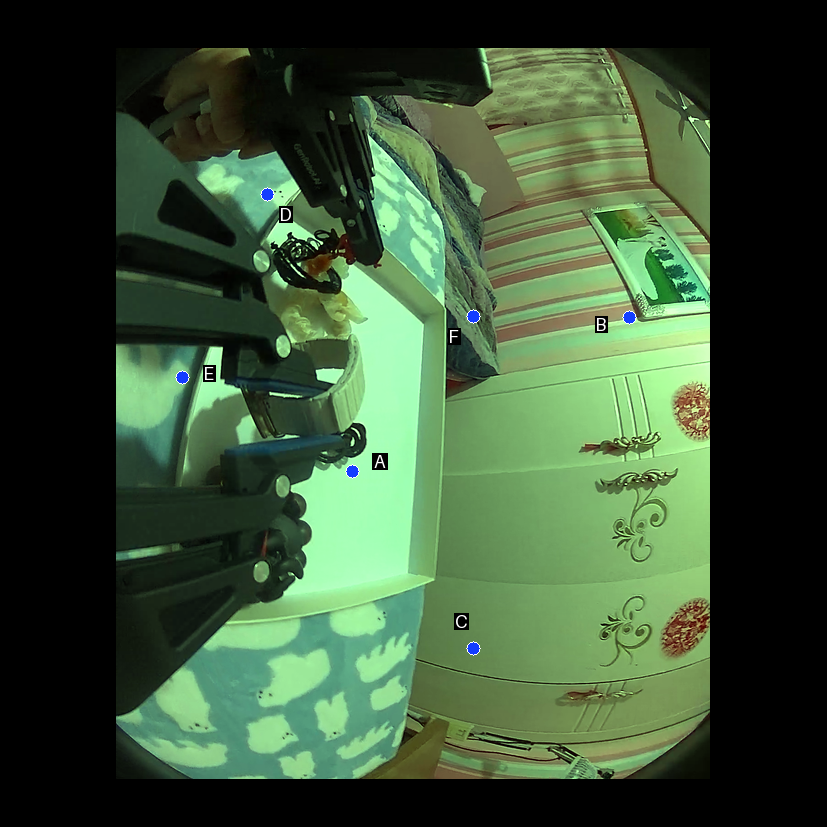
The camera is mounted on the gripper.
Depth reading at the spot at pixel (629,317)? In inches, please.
52.1 inches
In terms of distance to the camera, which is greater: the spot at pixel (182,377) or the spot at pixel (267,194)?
the spot at pixel (267,194)
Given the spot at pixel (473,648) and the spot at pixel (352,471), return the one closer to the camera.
the spot at pixel (352,471)
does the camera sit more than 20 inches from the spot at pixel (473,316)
yes
